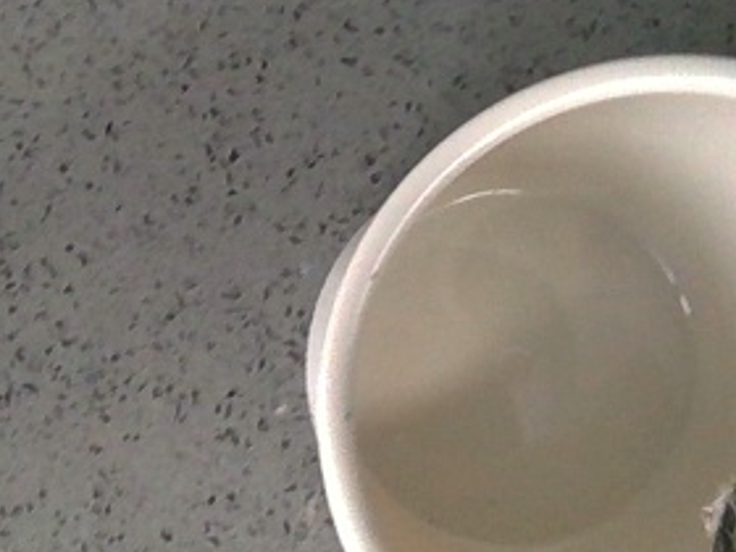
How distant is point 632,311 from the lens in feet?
0.748

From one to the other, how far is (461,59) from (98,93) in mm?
77

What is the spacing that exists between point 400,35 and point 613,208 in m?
0.057

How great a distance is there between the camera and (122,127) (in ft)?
0.719

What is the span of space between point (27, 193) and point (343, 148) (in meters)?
0.068

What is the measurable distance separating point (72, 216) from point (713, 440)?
0.455ft

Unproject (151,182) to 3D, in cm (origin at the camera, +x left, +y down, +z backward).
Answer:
(4.6, -2.0, -22.0)

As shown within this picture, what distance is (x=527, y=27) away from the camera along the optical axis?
0.232 metres

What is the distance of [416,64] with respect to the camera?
0.228m

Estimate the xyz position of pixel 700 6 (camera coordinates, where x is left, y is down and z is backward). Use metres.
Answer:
(-0.069, -0.057, -0.237)

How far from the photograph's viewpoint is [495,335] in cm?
22.4

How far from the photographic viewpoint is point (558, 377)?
8.91 inches

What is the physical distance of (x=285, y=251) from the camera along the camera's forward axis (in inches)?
8.78

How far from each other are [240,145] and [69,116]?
37 mm

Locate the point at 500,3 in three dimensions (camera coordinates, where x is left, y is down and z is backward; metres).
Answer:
(-0.027, -0.058, -0.232)

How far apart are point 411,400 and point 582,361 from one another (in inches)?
1.43

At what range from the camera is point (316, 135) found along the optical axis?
8.85 inches

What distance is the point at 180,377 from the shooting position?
0.219 m
